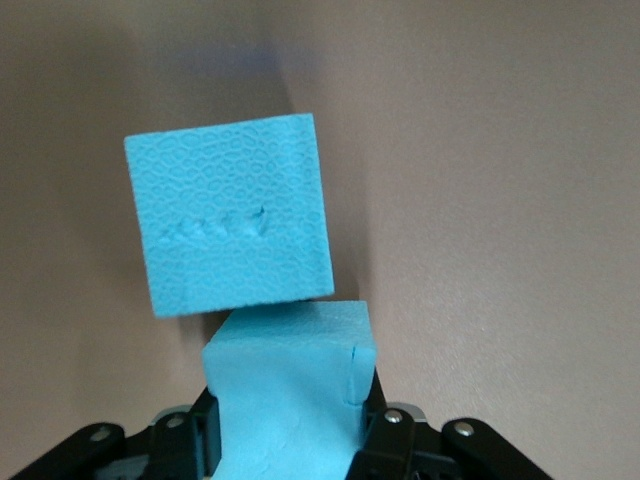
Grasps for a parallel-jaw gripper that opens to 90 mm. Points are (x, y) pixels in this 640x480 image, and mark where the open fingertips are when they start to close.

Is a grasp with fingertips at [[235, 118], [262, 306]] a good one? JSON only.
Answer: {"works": true}

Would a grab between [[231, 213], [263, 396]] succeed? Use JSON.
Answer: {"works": false, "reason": "finger_hits_object"}

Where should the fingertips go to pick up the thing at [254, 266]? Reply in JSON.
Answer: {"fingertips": [[227, 105], [264, 318]]}

